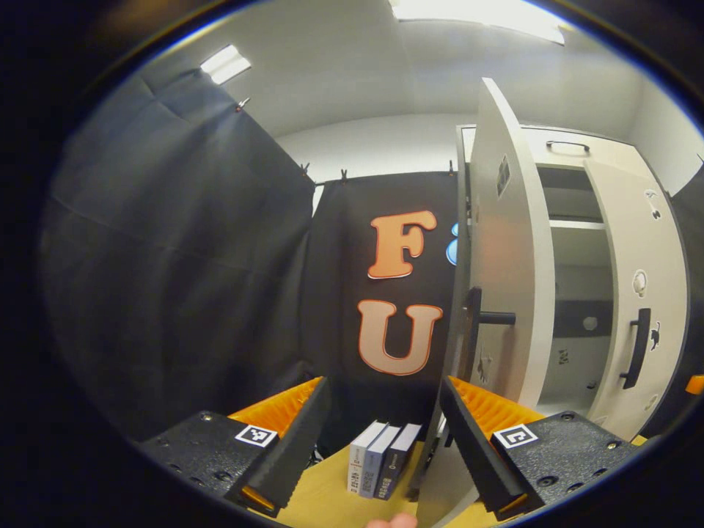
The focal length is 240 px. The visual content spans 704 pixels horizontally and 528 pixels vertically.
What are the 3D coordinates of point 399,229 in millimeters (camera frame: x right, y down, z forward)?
(191, -163, 934)

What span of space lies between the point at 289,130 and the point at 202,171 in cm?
312.7

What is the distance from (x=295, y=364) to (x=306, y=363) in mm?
57

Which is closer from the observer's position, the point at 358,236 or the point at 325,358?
the point at 325,358

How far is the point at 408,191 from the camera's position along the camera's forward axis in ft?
3.214

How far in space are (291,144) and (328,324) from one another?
2.978 meters

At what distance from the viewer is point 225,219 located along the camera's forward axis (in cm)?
62.4

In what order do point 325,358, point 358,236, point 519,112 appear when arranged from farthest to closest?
point 519,112 > point 358,236 > point 325,358

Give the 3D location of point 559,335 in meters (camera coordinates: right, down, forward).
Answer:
(0.521, 0.213, 0.397)

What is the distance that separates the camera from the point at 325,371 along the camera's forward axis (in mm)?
874

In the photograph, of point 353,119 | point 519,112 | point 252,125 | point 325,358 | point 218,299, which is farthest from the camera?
point 353,119

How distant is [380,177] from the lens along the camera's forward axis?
1102 mm

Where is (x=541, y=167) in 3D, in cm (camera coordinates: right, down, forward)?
(41.4, -25.6, 35.5)

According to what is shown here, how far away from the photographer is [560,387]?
34.5 centimetres

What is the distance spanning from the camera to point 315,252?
3.459 feet

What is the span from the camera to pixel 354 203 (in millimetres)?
1106

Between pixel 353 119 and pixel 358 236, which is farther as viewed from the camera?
pixel 353 119

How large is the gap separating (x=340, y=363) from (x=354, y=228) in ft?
2.195

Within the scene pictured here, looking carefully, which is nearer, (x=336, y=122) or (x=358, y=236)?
(x=358, y=236)

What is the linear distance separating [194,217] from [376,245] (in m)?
0.696

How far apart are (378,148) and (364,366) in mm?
2222

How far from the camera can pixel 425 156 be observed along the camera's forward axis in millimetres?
1877

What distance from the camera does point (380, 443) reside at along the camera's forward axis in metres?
0.347
